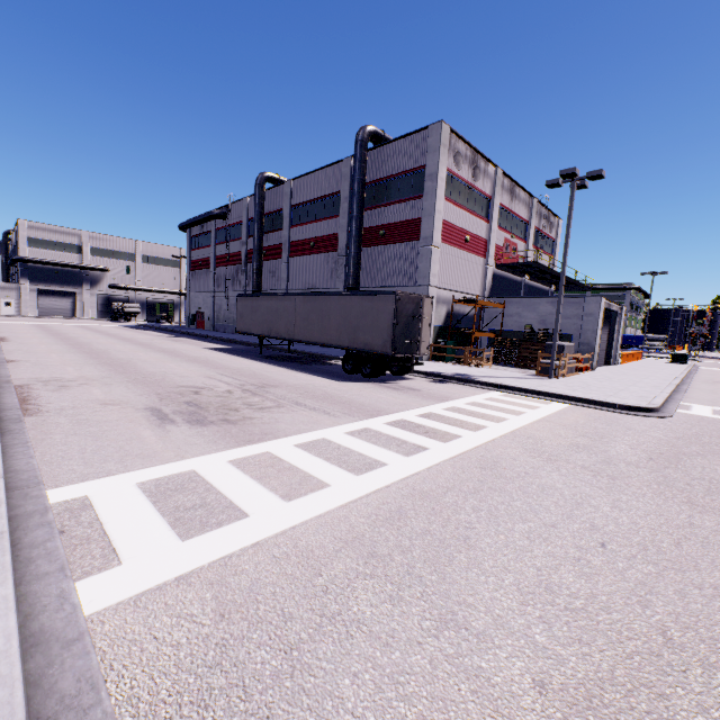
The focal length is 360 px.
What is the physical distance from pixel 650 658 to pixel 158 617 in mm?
4102

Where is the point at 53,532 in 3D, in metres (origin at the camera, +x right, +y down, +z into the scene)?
(-3.38, 1.90, 3.97)

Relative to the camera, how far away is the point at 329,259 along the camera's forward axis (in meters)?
30.2

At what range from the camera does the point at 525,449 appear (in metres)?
8.00

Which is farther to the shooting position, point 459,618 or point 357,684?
point 459,618

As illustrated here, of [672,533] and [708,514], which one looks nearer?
[672,533]

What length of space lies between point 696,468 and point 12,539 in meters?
11.3

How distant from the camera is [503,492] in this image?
5812mm

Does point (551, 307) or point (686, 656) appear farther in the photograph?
point (551, 307)

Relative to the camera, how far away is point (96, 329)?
39219 mm

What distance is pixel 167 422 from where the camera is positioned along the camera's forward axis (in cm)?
833

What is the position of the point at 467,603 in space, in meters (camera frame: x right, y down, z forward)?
(1.02, 2.31, 3.41)

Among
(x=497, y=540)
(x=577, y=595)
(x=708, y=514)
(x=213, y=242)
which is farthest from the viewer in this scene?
(x=213, y=242)

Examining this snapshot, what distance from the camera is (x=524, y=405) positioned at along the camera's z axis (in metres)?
12.8

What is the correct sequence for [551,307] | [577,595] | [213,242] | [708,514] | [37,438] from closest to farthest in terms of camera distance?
[577,595]
[708,514]
[37,438]
[551,307]
[213,242]

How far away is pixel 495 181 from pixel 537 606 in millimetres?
30801

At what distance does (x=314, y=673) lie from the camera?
265 cm

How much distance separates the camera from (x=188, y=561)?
12.3 feet

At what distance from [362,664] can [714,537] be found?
5.22 metres

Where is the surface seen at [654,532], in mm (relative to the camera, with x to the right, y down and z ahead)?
(3984, 2338, 4875)

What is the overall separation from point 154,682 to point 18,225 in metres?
78.3

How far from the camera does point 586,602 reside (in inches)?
139

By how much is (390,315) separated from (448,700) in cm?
1369
